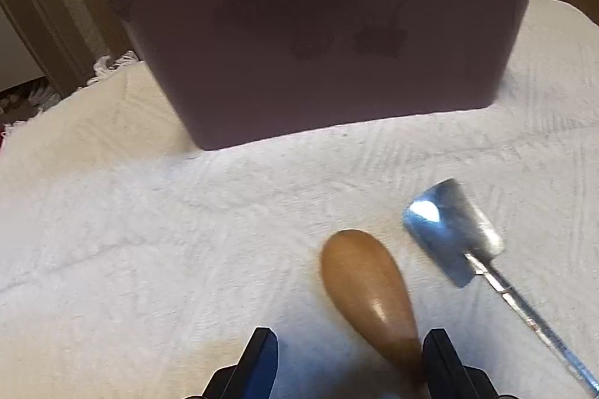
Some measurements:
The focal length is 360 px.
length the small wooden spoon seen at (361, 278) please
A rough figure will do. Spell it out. Seven centimetres
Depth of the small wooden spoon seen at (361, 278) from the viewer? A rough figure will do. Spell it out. Fourteen centimetres
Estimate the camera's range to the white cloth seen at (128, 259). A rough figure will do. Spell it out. Sixteen centimetres
